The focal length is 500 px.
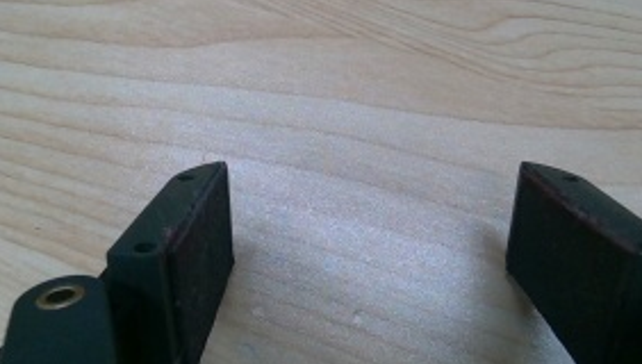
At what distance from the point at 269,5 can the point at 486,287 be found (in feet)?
0.326

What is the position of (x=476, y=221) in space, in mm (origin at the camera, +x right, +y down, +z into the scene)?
(36, 9, 114)

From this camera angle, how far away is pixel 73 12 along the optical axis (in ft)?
0.480

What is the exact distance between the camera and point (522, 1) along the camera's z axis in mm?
147

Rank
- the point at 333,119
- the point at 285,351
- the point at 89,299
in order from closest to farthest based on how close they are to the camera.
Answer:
1. the point at 89,299
2. the point at 285,351
3. the point at 333,119

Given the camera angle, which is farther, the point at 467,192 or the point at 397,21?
the point at 397,21

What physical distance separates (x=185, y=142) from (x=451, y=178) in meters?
0.066

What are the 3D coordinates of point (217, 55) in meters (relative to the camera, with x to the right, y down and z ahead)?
(-0.029, -0.035, 0.138)

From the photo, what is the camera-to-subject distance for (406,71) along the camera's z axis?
0.441 ft

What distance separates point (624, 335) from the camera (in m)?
0.067

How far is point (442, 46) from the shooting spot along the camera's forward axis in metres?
0.139

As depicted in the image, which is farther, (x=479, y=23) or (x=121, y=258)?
(x=479, y=23)

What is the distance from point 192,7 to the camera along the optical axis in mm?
146

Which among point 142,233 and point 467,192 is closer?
point 142,233

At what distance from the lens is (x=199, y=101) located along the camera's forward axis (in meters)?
0.130

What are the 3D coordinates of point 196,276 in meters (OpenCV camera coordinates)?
(-0.019, 0.014, 0.075)

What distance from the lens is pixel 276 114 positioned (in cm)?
12.8

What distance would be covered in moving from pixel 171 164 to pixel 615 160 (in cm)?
11.0

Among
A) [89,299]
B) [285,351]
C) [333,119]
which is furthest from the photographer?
[333,119]

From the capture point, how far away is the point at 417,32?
0.141 meters

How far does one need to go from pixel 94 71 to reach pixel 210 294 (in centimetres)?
8.4

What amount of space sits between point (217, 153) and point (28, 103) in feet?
0.175
